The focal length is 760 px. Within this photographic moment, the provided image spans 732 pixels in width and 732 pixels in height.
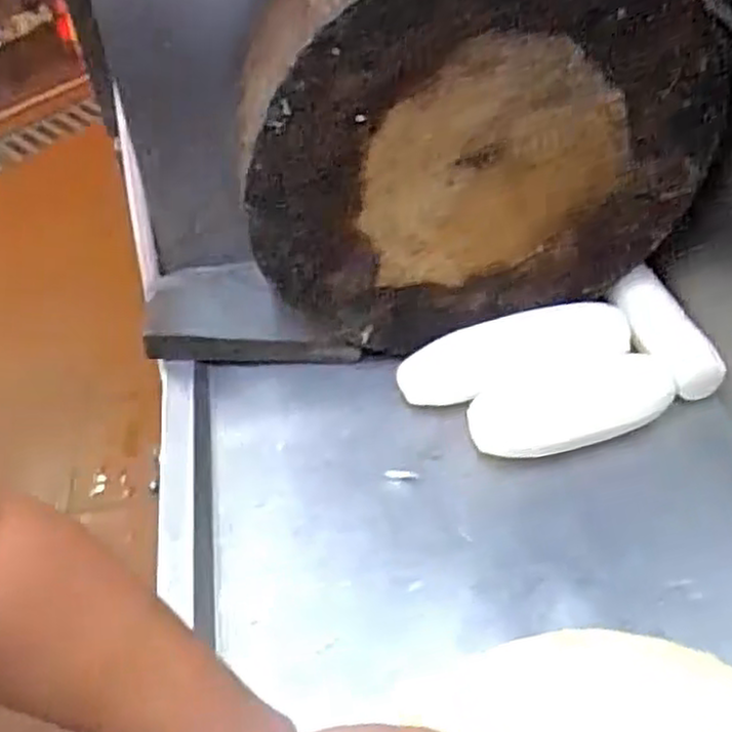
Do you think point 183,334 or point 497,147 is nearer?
point 497,147

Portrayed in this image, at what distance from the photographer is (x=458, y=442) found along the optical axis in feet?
2.376

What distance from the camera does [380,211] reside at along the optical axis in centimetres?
65.5

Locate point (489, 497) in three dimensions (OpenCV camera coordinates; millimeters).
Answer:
(113, 119, 697)

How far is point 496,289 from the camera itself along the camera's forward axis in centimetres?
74.4

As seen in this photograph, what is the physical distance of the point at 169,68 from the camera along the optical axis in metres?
0.723

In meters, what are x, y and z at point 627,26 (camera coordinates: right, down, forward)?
(0.203, -0.263, 0.566)

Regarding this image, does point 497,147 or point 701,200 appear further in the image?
point 701,200

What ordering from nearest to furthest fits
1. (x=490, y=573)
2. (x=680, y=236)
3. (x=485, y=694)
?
(x=485, y=694) < (x=490, y=573) < (x=680, y=236)

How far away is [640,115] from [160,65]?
449mm

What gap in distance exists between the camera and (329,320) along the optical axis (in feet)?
2.398

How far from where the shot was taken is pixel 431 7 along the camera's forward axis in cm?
51.6

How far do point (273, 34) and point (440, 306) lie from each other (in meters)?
0.302

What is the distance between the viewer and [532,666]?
573 millimetres

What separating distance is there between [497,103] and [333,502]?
1.229ft

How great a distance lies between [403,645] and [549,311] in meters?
0.348

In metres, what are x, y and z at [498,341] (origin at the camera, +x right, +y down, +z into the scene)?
(0.130, -0.024, 0.739)

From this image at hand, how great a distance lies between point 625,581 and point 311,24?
50.8 centimetres

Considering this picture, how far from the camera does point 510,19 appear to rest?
0.540 meters

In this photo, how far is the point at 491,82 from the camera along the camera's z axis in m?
0.580

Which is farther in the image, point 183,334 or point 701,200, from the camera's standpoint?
point 183,334

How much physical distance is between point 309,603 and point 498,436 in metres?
0.220

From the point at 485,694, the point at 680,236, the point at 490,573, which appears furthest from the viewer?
the point at 680,236
